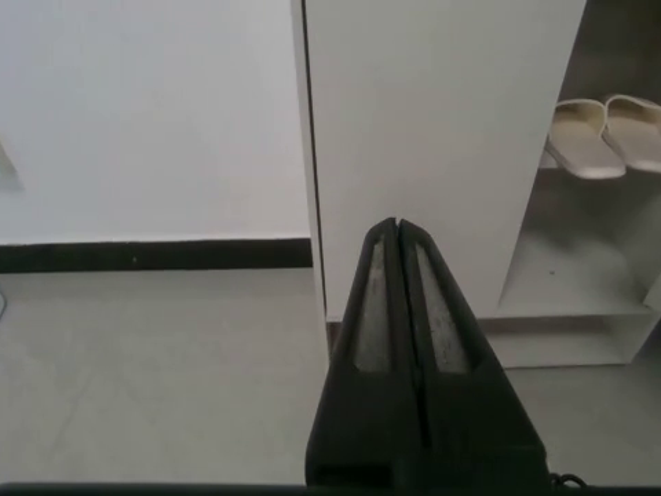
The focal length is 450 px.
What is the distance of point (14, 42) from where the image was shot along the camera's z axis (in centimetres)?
65.2

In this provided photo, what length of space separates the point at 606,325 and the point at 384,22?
62.0cm

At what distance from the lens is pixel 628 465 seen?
58.2 cm

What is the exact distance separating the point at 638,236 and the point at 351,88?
1.695ft

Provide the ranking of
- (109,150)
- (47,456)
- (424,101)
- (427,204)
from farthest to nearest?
(109,150), (47,456), (427,204), (424,101)

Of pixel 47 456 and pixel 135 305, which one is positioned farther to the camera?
pixel 135 305

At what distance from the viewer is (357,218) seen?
49.3 cm

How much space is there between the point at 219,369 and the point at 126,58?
0.480m

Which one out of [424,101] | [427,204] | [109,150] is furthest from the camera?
[109,150]

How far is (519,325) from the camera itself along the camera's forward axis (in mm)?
732

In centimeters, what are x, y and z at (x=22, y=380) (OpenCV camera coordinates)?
(-48.3, 20.9, 73.7)

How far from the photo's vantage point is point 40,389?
723mm

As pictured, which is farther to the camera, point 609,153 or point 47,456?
point 47,456

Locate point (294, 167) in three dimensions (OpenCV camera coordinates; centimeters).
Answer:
(-6.0, -13.4, 76.2)

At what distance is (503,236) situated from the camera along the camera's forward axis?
51.8 centimetres

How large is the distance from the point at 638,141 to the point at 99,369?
2.756ft

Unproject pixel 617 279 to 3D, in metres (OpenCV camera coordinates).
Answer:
(0.432, 0.047, 0.650)

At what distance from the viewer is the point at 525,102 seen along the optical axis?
41.5 cm

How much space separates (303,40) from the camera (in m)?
0.371

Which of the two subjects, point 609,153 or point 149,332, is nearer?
point 609,153

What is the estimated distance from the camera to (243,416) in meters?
0.663

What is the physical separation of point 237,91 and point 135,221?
0.321 meters

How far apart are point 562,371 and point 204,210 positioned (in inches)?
26.04
